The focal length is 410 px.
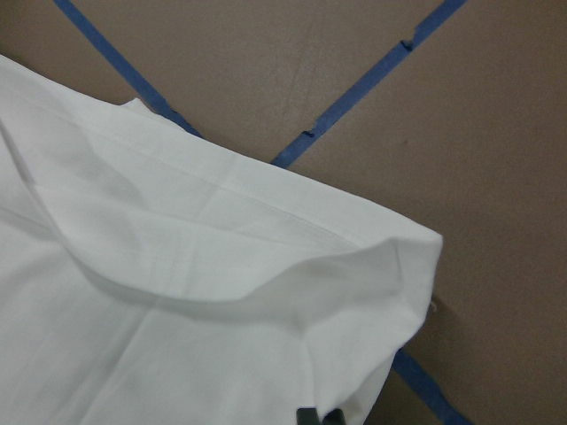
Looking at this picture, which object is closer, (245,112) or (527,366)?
(527,366)

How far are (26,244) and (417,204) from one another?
233 millimetres

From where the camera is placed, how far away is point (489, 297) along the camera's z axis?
182mm

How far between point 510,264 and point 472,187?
1.57 inches

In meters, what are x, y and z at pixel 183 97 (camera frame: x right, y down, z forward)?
(-0.065, -0.073, 0.263)

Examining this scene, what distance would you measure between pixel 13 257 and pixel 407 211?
23.6 cm

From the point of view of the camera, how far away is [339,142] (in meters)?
0.225

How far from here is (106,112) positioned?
0.274 metres

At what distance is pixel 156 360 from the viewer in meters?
0.207

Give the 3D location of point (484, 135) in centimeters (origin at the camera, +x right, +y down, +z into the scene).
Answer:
(10.0, -3.8, 20.6)

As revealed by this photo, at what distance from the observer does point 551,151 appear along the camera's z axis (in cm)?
19.5

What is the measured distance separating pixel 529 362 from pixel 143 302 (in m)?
0.184

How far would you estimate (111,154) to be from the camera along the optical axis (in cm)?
25.9

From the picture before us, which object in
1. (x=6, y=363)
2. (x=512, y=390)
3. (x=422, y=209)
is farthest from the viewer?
(x=6, y=363)

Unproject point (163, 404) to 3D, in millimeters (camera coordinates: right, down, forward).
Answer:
(-59, 94, 199)

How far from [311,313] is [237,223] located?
0.062m

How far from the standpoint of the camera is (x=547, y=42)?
0.699 feet

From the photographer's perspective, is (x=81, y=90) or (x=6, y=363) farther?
(x=81, y=90)

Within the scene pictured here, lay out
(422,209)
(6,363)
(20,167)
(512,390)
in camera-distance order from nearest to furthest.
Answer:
(512,390) < (422,209) < (6,363) < (20,167)

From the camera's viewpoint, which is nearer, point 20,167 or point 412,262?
point 412,262

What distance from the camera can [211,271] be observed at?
0.214m

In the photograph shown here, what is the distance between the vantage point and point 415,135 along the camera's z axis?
21.5 cm

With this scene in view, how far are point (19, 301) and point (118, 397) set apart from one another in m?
0.089
